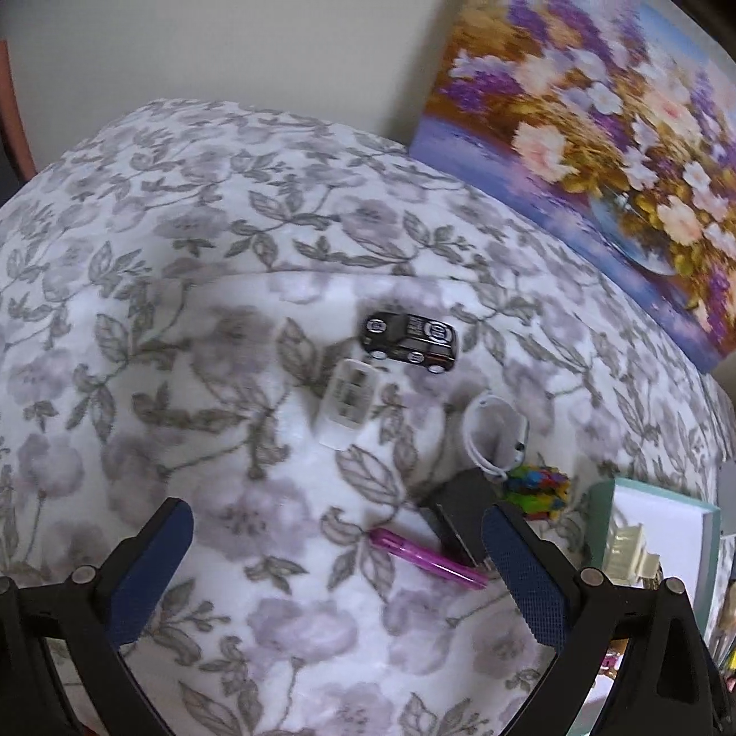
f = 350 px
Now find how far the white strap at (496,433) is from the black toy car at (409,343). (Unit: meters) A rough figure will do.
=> 0.09 m.
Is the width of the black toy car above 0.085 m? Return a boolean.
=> False
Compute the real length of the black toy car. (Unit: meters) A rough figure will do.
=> 0.07 m.
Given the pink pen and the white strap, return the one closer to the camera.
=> The pink pen.
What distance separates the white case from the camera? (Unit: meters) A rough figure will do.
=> 0.19 m.
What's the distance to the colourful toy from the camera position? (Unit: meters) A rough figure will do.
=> 0.20 m.
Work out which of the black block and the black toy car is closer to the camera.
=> The black block.
